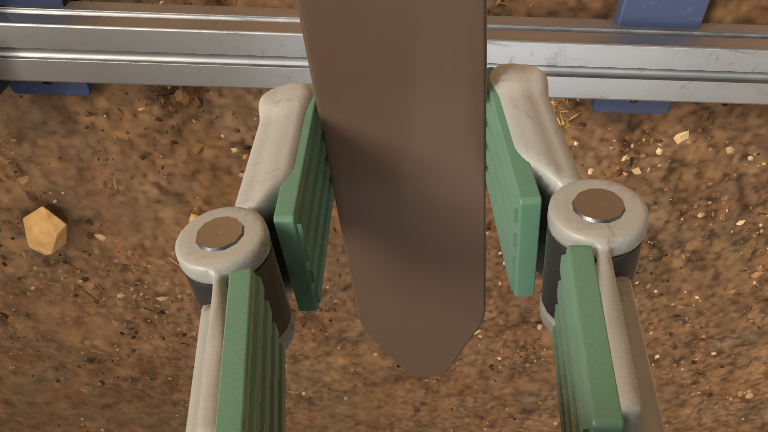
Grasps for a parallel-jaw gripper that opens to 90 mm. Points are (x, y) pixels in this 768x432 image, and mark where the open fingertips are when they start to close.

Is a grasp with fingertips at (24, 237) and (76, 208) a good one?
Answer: Yes

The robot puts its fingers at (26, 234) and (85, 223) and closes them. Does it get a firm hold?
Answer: Yes

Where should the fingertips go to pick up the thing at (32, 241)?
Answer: [[14, 207], [82, 238]]

